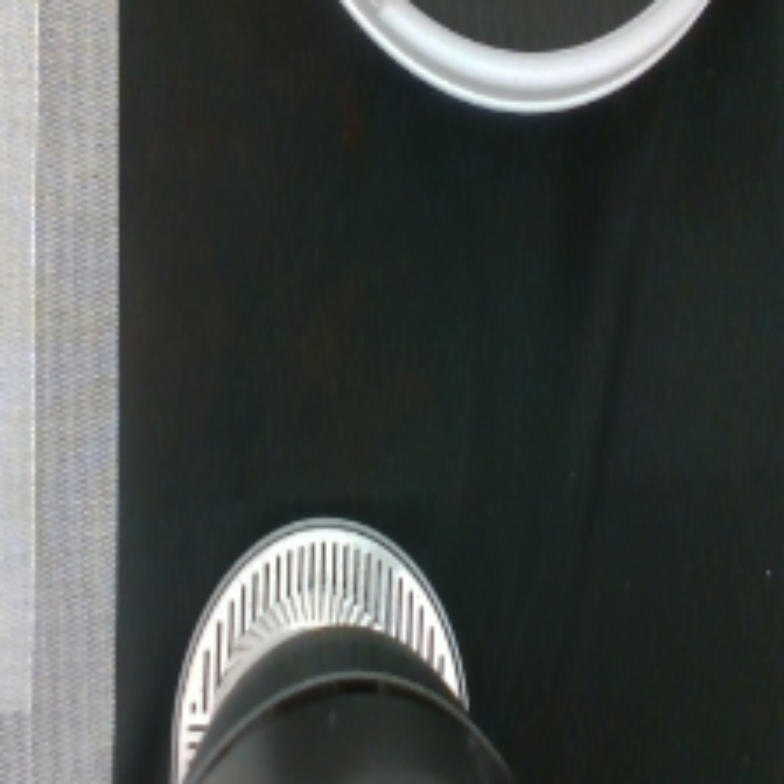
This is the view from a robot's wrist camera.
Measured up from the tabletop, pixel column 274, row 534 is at 1 inch.
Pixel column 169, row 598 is 0 inches above the tabletop.
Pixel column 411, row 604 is 1 inch above the tabletop.
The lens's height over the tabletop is 19 inches.
